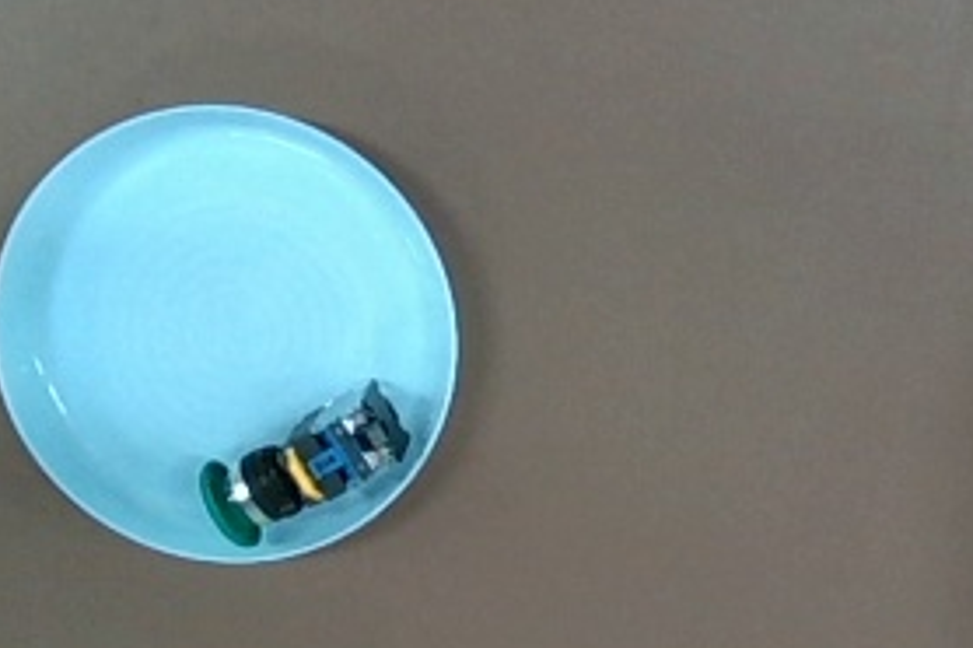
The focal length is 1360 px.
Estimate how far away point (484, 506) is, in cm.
56.5
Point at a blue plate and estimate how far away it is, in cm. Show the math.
Pixel: (215, 271)
Edge pixels: (56, 167), (390, 501)
Size in pixels = √((390 − 56)² + (501 − 167)²) = 472 px
Actual size ≈ 18.4 cm
Distance = focal length × actual size ÷ size in pixels = 1360 × 18.4 ÷ 472 = 53.0 cm
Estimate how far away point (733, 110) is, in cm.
53.4
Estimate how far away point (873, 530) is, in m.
0.567
